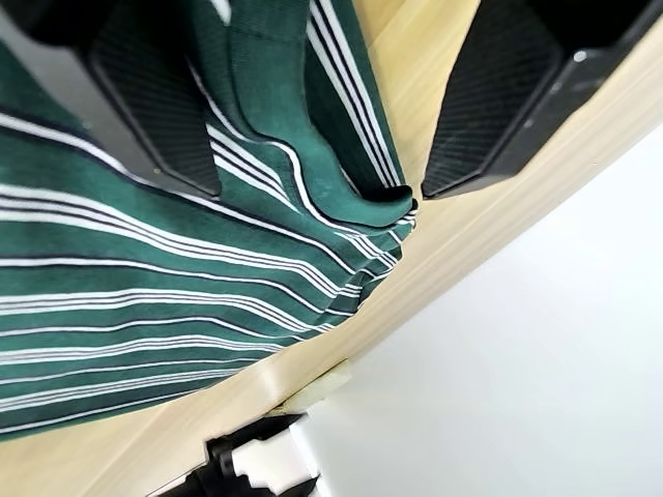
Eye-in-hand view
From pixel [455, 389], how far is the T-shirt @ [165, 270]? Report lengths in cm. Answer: 72.9 centimetres
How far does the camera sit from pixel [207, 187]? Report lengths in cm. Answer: 8.5 centimetres
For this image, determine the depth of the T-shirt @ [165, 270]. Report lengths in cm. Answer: 15.0 centimetres
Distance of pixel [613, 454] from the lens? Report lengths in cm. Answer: 49.9 centimetres
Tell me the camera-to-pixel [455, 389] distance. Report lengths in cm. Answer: 69.0 centimetres
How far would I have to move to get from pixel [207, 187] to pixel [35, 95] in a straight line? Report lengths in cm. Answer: 4.1 centimetres
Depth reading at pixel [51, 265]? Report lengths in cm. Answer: 11.6 centimetres
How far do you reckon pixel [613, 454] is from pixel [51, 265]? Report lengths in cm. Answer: 77.5 centimetres
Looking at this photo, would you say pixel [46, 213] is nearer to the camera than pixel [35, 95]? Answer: Nope
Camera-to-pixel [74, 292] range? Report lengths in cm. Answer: 13.1 centimetres
